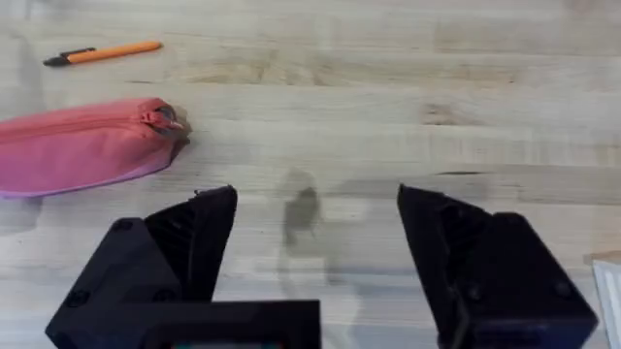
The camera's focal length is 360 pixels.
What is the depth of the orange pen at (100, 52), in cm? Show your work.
Physical size ≈ 14.7 cm
Endpoints: (43, 62), (159, 42)
Size in the image = √((159 − 43)² + (62 − 42)²) = 118 px
Distance from the camera = focal length × physical size ÷ size in the image = 360 × 14.7 ÷ 118 = 44.8 cm
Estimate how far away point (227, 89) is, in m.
0.441
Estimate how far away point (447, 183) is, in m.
0.423
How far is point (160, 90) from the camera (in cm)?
44.2
